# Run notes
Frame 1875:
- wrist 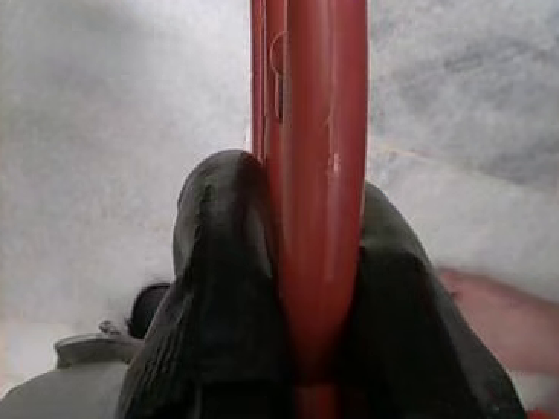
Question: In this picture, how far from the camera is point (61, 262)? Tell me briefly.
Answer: 620 mm.

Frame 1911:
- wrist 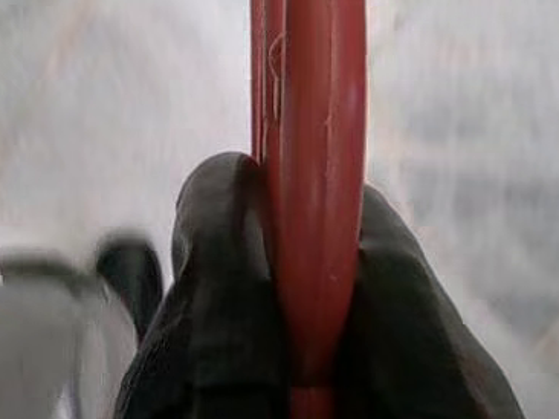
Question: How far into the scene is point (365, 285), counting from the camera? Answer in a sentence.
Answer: The camera is 66 mm from point (365, 285).

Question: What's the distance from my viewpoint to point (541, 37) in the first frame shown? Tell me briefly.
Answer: 674 mm.

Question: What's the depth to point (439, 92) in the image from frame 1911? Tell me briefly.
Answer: Depth: 649 mm.

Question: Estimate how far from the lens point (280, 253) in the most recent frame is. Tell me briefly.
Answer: 63 mm or so.

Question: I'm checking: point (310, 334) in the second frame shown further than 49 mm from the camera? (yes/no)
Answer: yes

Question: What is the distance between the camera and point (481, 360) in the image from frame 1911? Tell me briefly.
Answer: About 61 mm from the camera.

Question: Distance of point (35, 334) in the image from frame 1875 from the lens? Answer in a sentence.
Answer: I'd estimate 616 mm.

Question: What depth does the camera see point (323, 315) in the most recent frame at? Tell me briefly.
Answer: About 62 mm from the camera.

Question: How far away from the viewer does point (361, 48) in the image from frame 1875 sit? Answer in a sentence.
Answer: The camera is 63 mm from point (361, 48) in the image from frame 1875.

